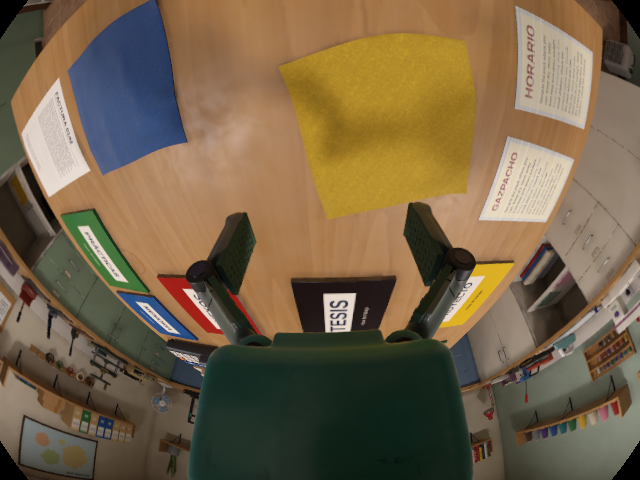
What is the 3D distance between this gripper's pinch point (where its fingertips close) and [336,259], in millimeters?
155

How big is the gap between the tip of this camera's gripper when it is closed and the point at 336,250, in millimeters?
142

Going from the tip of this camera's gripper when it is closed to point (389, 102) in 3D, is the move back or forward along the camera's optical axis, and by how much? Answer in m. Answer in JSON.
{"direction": "forward", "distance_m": 0.022}

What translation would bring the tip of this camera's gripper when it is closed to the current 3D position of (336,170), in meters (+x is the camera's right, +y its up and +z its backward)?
(0.010, 0.054, -0.068)

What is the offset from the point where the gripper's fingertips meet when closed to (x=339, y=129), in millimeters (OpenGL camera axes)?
(12, 83, -40)

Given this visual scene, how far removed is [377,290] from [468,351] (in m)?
2.547

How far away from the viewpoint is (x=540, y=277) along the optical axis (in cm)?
134.9

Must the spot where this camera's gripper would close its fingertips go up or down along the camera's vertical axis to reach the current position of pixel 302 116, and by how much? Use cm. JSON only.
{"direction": "up", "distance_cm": 9.1}

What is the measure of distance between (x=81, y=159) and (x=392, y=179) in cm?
39.7

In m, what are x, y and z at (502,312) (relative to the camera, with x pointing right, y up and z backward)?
(1.667, -0.662, -1.537)

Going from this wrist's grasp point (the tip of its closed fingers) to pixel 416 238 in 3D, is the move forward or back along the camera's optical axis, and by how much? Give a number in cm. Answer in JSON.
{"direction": "back", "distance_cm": 2.0}

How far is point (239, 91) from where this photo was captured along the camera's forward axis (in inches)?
6.01

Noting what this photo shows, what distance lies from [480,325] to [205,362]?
2479 millimetres

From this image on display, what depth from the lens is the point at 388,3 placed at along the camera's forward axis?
0.099 m

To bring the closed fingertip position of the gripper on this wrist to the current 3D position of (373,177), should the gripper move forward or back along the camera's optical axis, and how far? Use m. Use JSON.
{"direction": "forward", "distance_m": 0.071}

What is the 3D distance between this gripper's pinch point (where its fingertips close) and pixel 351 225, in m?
0.117

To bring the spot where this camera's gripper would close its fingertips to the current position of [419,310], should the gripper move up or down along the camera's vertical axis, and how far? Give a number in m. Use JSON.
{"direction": "down", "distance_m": 0.036}

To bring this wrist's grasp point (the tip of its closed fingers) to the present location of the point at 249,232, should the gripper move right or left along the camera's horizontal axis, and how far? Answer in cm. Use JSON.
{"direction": "left", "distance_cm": 4.8}

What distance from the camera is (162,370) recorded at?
5.681 ft

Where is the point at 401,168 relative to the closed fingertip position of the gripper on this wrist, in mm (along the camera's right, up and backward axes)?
(72, 57, -63)
